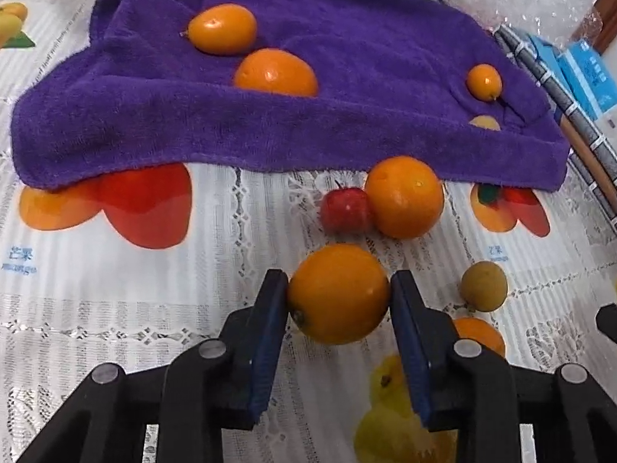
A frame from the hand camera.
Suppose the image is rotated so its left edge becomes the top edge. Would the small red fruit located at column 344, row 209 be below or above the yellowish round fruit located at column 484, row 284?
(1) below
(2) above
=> 2
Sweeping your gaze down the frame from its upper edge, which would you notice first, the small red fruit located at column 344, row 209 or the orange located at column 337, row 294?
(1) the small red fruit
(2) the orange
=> 1
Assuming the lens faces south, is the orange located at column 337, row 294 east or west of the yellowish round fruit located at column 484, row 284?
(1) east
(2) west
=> 1
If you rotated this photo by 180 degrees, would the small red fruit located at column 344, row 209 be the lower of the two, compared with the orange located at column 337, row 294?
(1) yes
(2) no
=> 1
